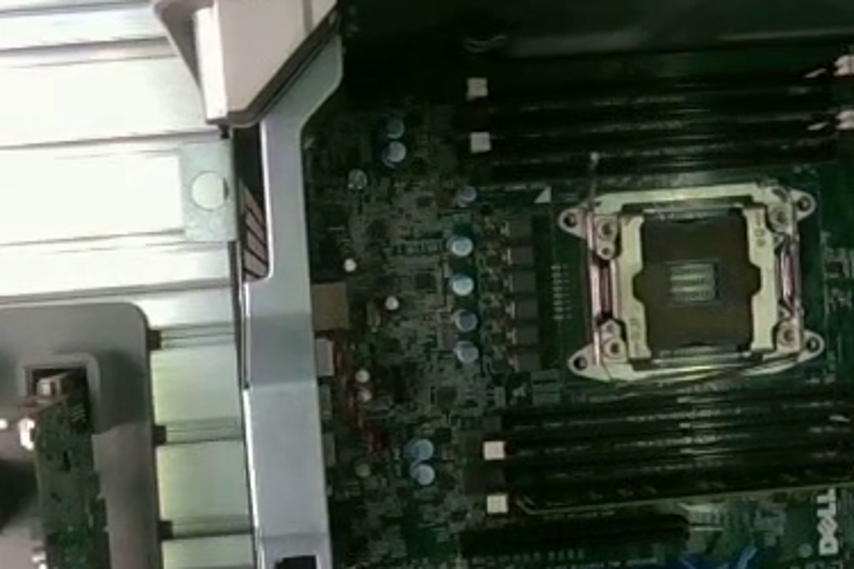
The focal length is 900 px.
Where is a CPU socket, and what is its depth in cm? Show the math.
Pixel: (693, 265)
Edges: (588, 288), (797, 275)
Apparent span = sqrt((797 - 588)**2 + (288 - 275)**2) = 209 px
Actual span ~ 8.4 cm
Distance = focal length * actual span / apparent span = 900 * 8.4 / 209 = 36.2 cm
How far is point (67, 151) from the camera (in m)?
0.37
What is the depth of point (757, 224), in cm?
34.9
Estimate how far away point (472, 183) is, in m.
0.35
